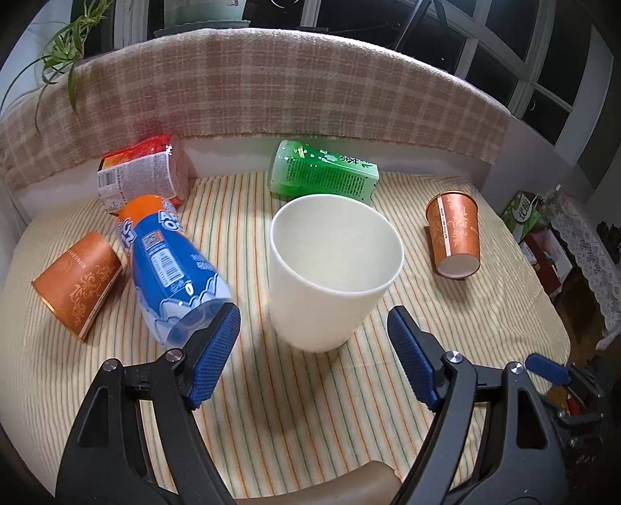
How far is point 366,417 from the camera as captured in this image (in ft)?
0.477

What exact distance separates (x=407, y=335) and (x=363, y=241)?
78 millimetres

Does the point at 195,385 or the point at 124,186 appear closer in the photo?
the point at 195,385

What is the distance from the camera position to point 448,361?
0.218 ft

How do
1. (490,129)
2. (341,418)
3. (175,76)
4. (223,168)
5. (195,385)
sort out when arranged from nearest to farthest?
(195,385)
(341,418)
(175,76)
(223,168)
(490,129)

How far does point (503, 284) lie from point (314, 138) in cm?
32.8

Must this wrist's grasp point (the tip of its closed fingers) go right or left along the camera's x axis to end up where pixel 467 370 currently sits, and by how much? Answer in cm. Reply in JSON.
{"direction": "right", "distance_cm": 5.3}

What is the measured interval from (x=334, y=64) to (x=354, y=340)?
0.286 m

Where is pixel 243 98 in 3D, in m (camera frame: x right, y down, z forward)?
(-0.075, -0.165, 0.223)

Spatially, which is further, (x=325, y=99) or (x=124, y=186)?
(x=325, y=99)

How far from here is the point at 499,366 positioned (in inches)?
6.95

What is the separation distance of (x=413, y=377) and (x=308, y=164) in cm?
22.3

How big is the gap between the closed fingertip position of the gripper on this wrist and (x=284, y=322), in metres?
0.030

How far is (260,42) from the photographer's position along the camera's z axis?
0.176 meters

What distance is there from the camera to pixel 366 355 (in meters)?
0.180

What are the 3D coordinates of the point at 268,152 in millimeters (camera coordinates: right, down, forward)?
(-55, -122, 292)

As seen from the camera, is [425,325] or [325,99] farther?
[325,99]

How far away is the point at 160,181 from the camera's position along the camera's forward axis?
0.198m

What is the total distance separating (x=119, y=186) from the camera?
184 mm

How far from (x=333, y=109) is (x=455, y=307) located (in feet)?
0.898

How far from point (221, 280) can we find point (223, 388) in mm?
82

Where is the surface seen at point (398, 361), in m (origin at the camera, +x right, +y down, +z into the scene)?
(0.074, 0.098, 0.178)

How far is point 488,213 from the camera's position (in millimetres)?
357

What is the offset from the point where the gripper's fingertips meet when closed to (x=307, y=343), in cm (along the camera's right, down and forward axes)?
(-0.2, 3.5, 3.1)

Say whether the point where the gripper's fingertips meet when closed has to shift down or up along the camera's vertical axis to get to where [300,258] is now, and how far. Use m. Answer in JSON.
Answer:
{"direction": "up", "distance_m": 0.027}

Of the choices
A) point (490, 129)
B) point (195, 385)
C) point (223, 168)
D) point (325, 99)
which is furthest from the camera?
point (490, 129)

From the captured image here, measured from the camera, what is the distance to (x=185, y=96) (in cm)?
19.8
